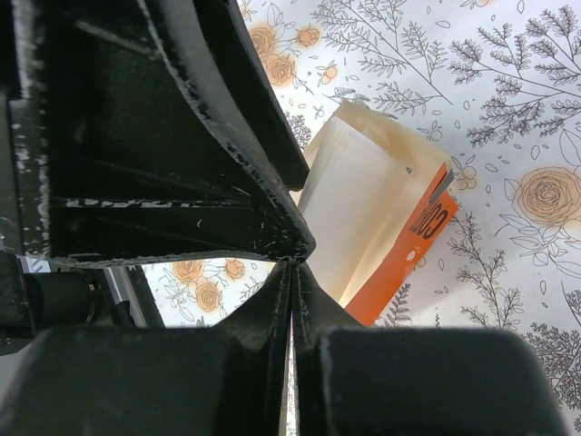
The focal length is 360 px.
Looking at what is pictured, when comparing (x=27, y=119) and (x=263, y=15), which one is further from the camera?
(x=263, y=15)

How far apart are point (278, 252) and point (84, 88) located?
0.072 m

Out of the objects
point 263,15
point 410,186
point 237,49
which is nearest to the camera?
point 237,49

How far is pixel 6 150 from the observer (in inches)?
2.54

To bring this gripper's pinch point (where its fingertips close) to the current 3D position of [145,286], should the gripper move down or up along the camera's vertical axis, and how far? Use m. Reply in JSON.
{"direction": "down", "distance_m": 0.049}

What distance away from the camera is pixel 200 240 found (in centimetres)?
11.1

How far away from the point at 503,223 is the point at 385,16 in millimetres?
191

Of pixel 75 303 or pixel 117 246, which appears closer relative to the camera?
pixel 117 246

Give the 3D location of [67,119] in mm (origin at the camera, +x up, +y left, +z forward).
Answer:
(20, 45, 70)

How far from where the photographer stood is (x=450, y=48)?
26.7 centimetres

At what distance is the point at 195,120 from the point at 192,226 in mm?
37

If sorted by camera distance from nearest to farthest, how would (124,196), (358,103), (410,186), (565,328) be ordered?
(124,196) < (410,186) < (565,328) < (358,103)

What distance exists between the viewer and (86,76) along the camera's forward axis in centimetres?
6.9

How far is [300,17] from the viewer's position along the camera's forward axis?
0.325 metres

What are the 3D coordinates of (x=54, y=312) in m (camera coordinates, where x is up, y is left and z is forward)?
(-0.088, 0.234, 0.342)

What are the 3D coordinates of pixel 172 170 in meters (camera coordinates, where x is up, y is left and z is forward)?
(0.013, 0.031, 0.089)

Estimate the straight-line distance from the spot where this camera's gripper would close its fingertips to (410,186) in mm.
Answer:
61

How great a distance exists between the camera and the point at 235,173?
0.303ft

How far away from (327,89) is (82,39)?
0.870 ft

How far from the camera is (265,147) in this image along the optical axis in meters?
0.139

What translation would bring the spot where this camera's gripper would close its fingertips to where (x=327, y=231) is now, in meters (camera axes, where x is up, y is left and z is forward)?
(0.015, -0.016, 0.003)

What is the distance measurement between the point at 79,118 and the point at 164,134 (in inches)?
0.68

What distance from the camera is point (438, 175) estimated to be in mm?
152

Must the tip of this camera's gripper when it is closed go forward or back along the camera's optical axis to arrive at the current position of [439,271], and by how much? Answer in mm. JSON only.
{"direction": "forward", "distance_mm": 105}

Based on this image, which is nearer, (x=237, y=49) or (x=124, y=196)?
(x=124, y=196)

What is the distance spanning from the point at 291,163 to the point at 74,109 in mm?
87

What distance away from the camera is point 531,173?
237 mm
